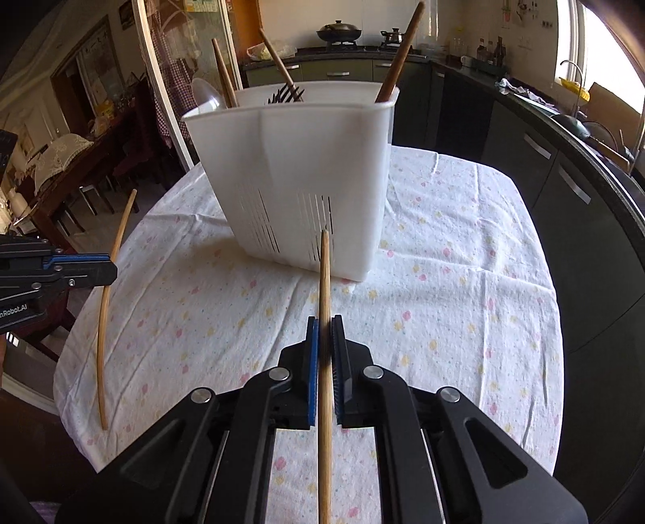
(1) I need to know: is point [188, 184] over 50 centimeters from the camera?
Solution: No
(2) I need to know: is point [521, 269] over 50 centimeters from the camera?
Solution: No
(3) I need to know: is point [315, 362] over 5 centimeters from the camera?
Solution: Yes
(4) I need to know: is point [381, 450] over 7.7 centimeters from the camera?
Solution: No
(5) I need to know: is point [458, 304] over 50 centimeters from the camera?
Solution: No
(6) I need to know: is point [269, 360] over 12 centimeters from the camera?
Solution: Yes
